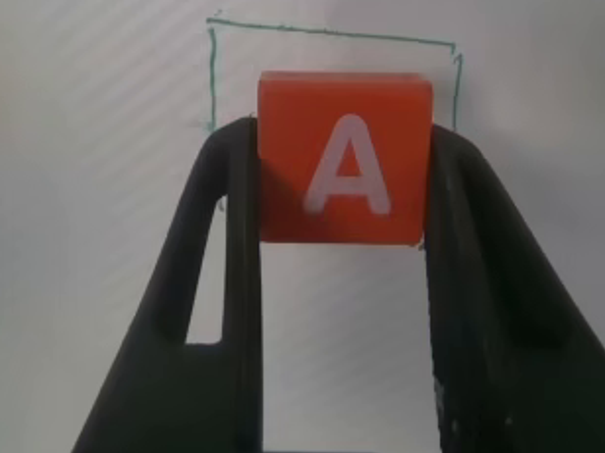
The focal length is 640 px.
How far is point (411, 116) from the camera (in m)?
0.110
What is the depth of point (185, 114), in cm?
15.4
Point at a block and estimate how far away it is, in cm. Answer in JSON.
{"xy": [342, 120], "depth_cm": 11.0}
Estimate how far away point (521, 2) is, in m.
0.136
